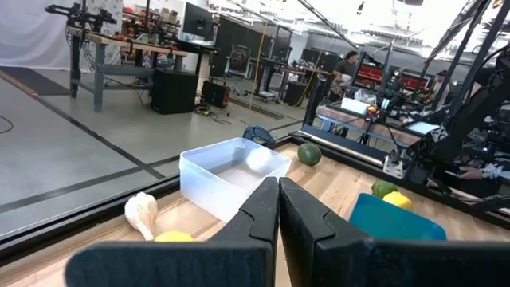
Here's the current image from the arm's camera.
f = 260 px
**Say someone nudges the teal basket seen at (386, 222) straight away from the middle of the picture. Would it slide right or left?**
right

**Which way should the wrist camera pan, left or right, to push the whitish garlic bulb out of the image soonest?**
right

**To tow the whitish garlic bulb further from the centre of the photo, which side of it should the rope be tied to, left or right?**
left

